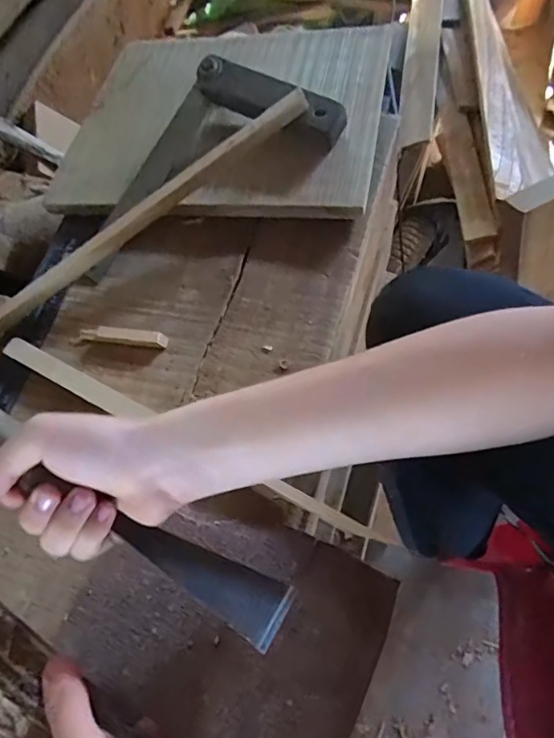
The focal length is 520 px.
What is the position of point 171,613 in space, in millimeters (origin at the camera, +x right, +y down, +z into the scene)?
(-71, 164, 349)

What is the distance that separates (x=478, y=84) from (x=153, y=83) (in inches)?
24.77

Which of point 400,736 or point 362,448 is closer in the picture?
point 362,448

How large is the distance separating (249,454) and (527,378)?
151 millimetres

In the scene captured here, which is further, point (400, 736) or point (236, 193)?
point (400, 736)

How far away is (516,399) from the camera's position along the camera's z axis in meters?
0.27

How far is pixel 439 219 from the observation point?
1086 millimetres

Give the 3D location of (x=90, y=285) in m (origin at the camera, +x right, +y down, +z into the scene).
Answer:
(-0.174, -0.078, 0.484)

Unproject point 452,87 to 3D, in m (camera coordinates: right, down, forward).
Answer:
(0.320, -0.514, 0.947)

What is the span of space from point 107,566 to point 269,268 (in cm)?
26.9

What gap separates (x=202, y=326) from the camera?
1.451ft

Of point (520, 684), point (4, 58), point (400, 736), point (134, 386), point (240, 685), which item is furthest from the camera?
point (4, 58)

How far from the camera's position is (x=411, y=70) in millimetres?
1018

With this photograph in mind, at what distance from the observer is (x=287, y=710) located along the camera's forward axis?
320 millimetres

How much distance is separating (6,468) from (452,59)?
104.9 centimetres

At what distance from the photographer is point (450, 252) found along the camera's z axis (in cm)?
101.7

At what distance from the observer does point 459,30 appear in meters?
1.01

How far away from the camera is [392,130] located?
19.82 inches

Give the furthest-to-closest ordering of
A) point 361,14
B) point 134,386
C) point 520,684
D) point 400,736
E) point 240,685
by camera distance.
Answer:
point 361,14 > point 400,736 > point 520,684 > point 134,386 > point 240,685

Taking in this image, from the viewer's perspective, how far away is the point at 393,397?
27.9 centimetres

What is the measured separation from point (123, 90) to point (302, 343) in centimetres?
36.6

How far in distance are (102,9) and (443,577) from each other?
1.26 metres
